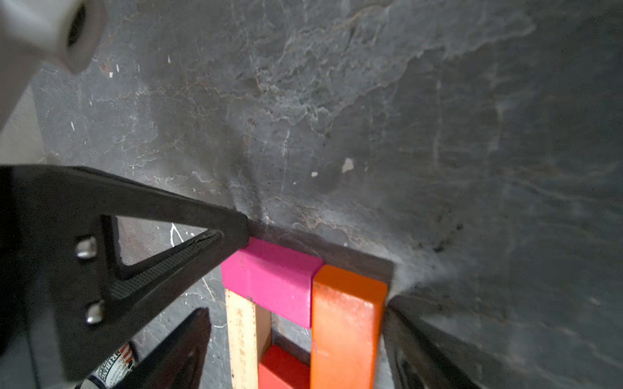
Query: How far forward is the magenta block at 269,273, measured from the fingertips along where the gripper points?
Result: 1.7cm
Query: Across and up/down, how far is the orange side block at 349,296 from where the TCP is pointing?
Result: 1.9cm right, 1.4cm up
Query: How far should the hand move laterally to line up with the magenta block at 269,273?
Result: 1.6cm left
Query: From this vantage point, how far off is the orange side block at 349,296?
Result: 8.8cm
